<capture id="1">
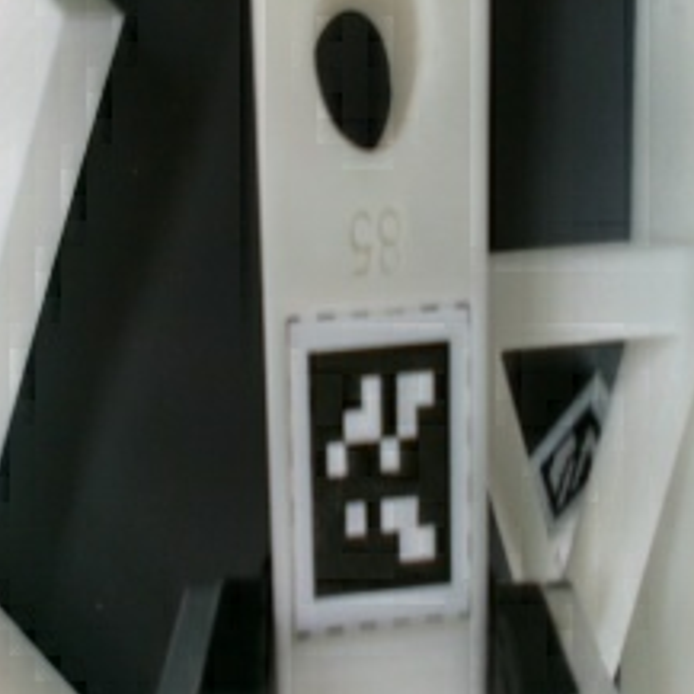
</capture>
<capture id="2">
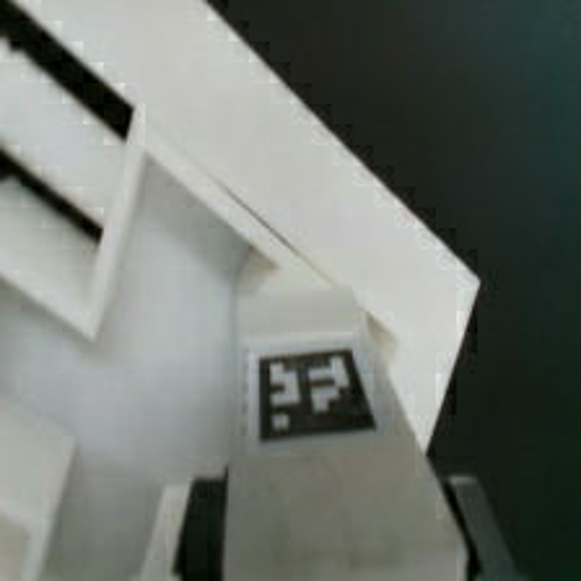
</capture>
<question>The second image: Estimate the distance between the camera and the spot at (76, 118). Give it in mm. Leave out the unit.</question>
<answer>106</answer>
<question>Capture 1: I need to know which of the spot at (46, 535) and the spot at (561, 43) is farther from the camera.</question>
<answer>spot at (46, 535)</answer>
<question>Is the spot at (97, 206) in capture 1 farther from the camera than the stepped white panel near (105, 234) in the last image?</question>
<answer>Yes.</answer>
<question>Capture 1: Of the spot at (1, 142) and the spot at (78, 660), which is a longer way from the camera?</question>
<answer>spot at (78, 660)</answer>
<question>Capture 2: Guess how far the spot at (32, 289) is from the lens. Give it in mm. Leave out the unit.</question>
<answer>105</answer>
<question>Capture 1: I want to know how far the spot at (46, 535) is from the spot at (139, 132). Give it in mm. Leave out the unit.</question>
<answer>105</answer>
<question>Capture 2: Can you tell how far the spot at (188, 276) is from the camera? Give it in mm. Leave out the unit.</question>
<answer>136</answer>
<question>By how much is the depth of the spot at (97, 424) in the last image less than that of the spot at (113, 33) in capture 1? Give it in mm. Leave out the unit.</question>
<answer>24</answer>
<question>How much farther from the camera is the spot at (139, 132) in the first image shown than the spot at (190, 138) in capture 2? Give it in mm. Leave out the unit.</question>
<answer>69</answer>
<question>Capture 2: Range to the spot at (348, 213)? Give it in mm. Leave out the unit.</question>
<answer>113</answer>
